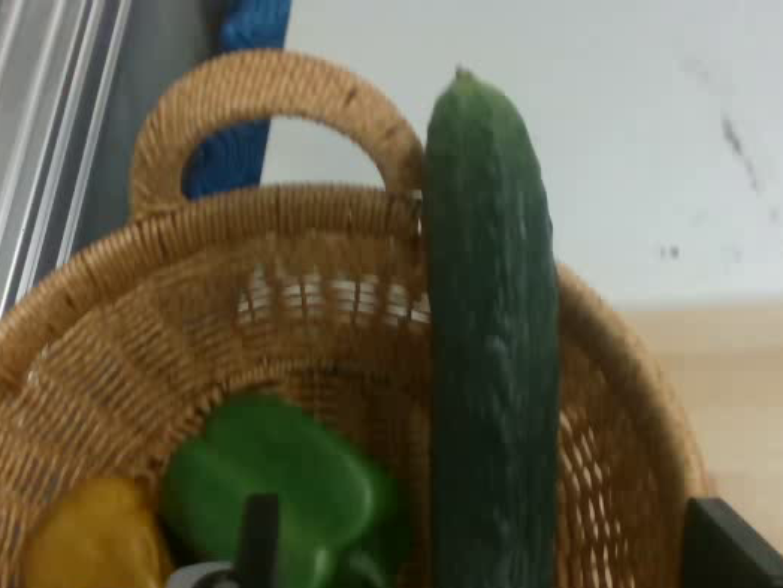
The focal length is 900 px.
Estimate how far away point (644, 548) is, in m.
0.296
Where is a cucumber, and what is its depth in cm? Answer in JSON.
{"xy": [493, 283], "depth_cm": 26.6}
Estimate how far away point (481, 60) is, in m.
0.460
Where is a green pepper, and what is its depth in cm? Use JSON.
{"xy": [344, 524], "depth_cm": 28.3}
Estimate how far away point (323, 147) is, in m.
0.460
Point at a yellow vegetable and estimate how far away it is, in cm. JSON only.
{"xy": [97, 542], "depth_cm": 30.7}
